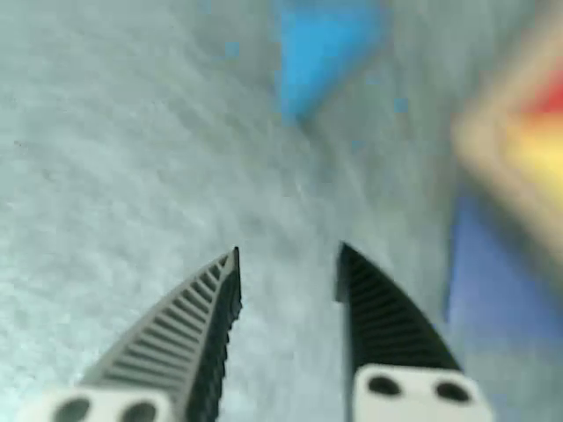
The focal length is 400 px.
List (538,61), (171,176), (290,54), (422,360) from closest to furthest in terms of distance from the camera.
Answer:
(422,360) → (538,61) → (290,54) → (171,176)

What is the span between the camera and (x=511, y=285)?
5.93 inches

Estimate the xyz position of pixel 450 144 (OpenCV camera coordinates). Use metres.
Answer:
(0.061, -0.024, 0.142)

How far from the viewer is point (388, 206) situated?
15.2 cm

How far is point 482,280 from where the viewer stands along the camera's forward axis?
15.2cm

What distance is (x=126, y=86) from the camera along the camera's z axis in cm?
16.0

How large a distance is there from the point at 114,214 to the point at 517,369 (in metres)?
0.180

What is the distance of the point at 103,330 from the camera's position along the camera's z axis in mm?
194

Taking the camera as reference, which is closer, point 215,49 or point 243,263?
point 215,49

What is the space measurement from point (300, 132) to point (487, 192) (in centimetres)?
7.2

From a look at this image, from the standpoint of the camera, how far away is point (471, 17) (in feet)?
0.427

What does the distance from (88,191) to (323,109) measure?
0.109 metres

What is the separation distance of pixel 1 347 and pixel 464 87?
0.830 feet

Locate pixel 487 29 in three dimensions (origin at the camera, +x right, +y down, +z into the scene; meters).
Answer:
(0.068, -0.060, 0.130)

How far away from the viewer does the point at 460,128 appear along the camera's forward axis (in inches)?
5.44

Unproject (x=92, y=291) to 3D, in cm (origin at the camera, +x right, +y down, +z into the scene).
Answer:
(-8.9, 3.8, 19.0)

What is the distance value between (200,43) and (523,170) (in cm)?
12.3

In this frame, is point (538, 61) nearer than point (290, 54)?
Yes

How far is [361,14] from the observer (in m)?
0.136

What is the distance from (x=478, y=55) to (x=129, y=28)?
12.6 cm

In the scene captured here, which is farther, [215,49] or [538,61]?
[215,49]

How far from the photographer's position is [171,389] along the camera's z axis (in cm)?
7.5

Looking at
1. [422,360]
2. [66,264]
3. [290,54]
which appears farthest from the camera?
[66,264]
